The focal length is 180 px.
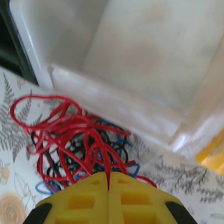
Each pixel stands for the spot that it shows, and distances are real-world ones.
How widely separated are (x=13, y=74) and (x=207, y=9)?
7.49 inches

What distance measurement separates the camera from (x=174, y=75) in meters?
0.146

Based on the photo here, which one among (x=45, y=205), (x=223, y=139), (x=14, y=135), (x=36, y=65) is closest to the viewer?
(x=45, y=205)

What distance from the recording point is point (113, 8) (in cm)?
15.9

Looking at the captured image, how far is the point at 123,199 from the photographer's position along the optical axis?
0.072 m

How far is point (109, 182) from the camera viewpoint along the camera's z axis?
0.258ft

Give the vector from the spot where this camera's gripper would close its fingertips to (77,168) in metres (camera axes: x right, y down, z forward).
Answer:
(-0.028, 0.013, 0.064)

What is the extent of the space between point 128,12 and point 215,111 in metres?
0.116

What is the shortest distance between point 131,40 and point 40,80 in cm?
8.3

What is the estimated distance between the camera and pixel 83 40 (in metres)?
0.153

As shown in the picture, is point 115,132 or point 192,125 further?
point 115,132

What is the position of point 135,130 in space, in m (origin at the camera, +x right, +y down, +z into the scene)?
(0.016, 0.012, 0.123)

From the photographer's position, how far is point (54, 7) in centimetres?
10.9

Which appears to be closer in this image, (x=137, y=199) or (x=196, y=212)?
(x=137, y=199)

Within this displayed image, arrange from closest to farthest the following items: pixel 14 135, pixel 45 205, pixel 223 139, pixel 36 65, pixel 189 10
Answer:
pixel 45 205 → pixel 223 139 → pixel 36 65 → pixel 189 10 → pixel 14 135

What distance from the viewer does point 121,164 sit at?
0.137 meters

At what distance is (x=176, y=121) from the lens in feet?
0.338

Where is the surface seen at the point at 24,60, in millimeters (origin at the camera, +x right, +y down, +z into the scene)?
(-61, -36, 124)

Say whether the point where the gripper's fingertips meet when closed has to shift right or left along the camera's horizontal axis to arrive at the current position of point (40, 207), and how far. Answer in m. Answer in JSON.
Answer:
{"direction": "left", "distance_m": 0.022}

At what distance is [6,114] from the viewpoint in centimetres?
19.3

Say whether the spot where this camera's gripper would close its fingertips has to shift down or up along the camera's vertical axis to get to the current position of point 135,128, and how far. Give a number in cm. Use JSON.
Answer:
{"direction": "up", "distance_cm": 2.4}

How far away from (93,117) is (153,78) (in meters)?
0.060

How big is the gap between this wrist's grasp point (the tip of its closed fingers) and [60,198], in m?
0.032

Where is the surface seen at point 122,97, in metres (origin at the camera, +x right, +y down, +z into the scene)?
(0.007, -0.009, 0.115)

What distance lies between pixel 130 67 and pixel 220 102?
8.7 cm

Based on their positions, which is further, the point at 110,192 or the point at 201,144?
the point at 201,144
